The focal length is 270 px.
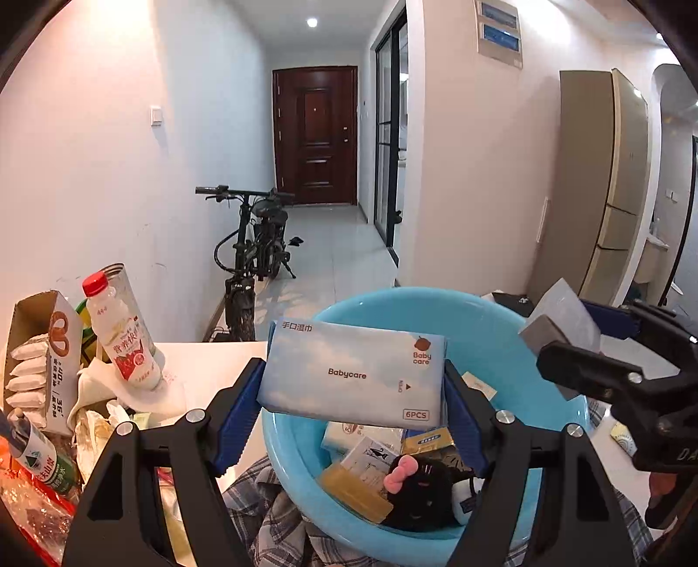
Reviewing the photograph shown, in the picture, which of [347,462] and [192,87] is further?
[192,87]

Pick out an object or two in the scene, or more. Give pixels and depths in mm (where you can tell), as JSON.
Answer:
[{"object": "blue basin", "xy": [489, 325], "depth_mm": 298}, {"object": "drink bottle", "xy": [120, 332], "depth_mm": 257}, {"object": "wipes pack", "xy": [351, 375], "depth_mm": 100}, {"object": "black plush toy", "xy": [417, 491], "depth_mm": 154}, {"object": "snack carton", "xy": [42, 362]}, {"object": "white table", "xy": [210, 371], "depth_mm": 362}]

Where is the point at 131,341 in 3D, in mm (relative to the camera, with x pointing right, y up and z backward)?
(-296, -68, -275)

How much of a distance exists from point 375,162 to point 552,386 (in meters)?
3.005

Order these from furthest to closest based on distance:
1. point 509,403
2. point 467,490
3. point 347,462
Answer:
point 509,403, point 347,462, point 467,490

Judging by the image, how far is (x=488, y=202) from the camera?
1.332 meters

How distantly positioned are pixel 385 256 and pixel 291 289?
94.8 cm

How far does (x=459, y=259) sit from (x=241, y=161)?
193.0 cm

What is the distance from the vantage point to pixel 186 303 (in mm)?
1216

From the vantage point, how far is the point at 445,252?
1.493 m

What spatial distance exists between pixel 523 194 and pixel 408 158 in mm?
750

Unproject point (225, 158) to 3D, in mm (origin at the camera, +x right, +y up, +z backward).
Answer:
(-902, 987, -1668)

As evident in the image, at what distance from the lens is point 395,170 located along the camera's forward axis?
7.154 feet

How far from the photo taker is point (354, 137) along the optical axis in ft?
10.965

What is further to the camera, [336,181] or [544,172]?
[336,181]

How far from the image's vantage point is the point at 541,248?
146.5 cm

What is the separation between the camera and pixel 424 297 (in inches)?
12.91

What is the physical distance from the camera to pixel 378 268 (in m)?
2.230
